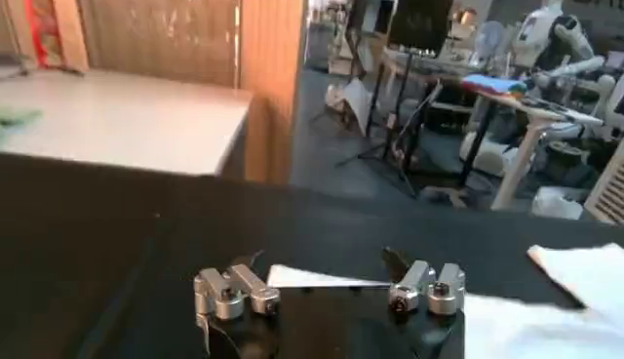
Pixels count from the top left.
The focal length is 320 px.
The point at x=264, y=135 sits 104.1 cm from the camera.
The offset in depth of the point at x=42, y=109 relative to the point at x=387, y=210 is 15.8 cm.
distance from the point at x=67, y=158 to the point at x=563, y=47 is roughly 315.7 cm
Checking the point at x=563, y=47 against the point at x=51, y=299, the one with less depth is the point at x=51, y=299.
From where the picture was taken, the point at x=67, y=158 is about 50.2 cm away.
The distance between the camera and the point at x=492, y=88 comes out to 173.2 cm.
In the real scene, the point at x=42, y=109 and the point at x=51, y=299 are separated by 54.6 cm, point to point.
